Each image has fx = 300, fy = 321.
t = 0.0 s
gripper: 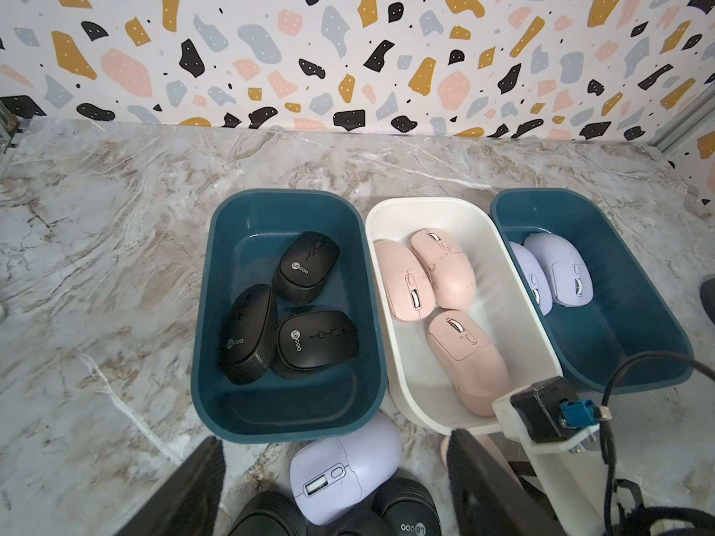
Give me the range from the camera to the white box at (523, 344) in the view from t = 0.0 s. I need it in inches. 13.1 inches.
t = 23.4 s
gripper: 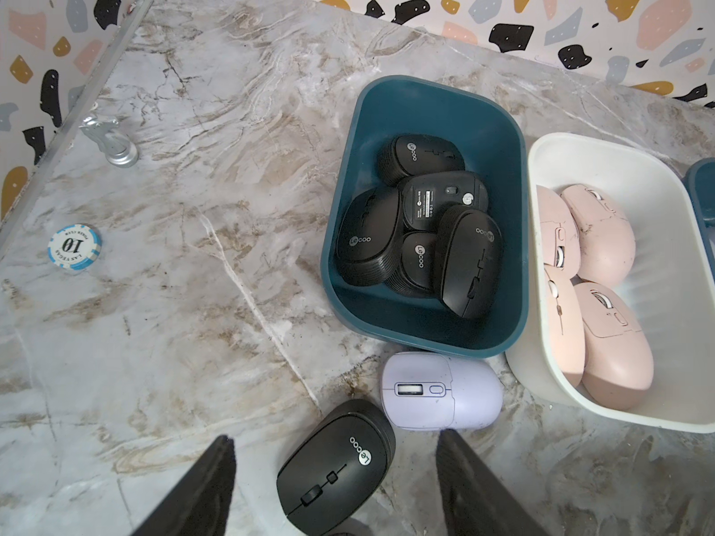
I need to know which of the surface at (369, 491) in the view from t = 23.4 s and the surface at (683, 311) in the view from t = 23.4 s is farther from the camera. The surface at (683, 311) in the view from t = 23.4 s.
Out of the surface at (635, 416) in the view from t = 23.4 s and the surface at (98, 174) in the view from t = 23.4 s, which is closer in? The surface at (635, 416) in the view from t = 23.4 s.
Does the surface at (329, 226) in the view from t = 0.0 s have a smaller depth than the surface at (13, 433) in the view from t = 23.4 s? No.
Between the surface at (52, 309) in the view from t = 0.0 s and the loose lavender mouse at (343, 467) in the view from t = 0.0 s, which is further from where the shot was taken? The surface at (52, 309) in the view from t = 0.0 s.
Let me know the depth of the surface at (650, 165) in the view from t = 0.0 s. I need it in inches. 25.0 inches.
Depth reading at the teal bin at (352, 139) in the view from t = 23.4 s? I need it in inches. 10.6 inches.
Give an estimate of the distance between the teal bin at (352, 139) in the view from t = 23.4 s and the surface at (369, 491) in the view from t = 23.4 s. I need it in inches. 10.4 inches.
